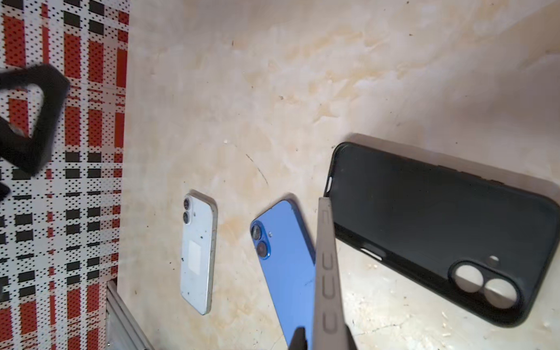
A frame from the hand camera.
Q1. How far away from the viewer does point x=298, y=91 sit? Report lengths in centimeters.
A1. 25.5 centimetres

Q2. Estimate the distance that separates point x=506, y=330 and point x=298, y=91. Report lengths in centimeters.
A2. 22.8 centimetres

Q3. Along the viewing direction, how far away is point x=506, y=330? Report lengths in centimeters.
A3. 14.2 centimetres

Q4. Would you say point x=417, y=147 lies more than 10 centimetres from where the camera is? Yes or no?
A4. yes

Q5. Give the 3D distance separating point x=417, y=147 and point x=364, y=90. Report lengths in centimeters.
A5. 5.9 centimetres

